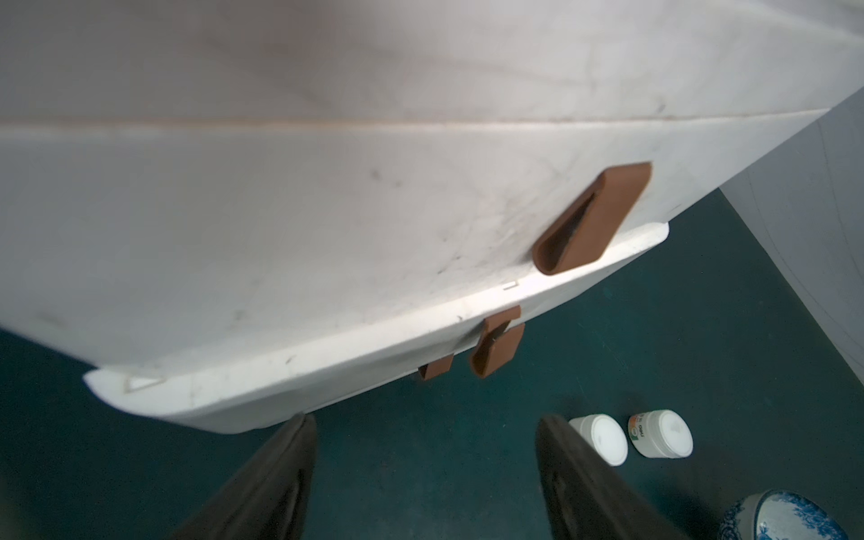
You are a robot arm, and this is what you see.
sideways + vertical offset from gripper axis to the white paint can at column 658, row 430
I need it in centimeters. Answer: 19 cm to the right; 14 cm down
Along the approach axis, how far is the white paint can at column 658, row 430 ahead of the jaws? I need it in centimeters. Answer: Roughly 10 cm
